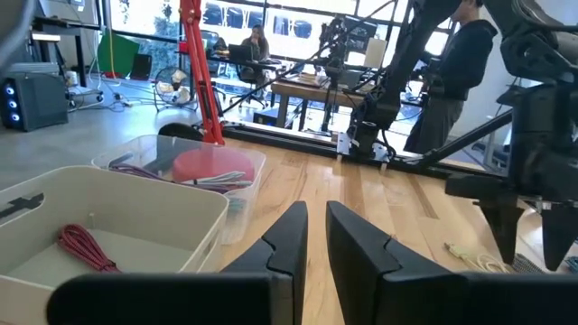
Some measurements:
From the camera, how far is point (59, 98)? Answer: 2881 mm
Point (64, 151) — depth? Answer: 2416 mm
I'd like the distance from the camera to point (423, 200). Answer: 569 mm
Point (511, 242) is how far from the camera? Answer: 350 mm
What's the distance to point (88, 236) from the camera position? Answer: 316 mm
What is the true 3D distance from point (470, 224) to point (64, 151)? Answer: 2923 mm
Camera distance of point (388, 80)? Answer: 624 mm
